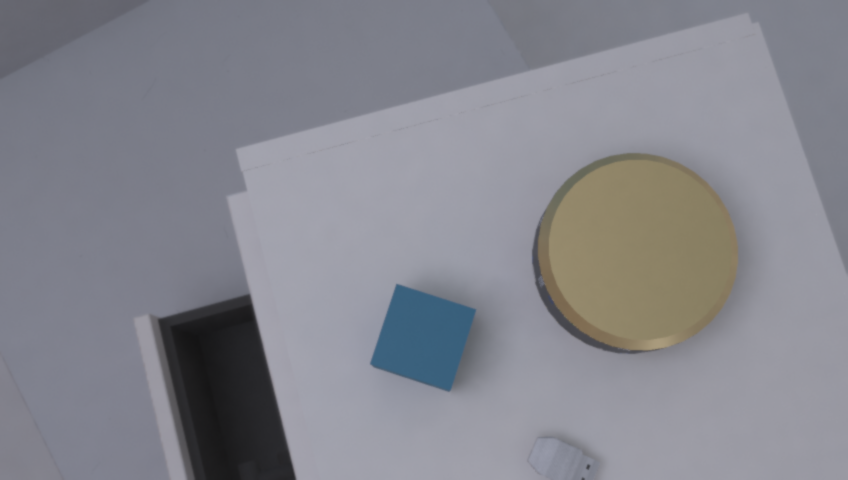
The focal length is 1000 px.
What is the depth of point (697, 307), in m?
0.419
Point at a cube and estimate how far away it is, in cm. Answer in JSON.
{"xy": [423, 337], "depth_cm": 41.7}
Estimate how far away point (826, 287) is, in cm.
45.5
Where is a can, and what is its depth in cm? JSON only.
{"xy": [634, 254], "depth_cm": 42.3}
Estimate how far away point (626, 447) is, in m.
0.444
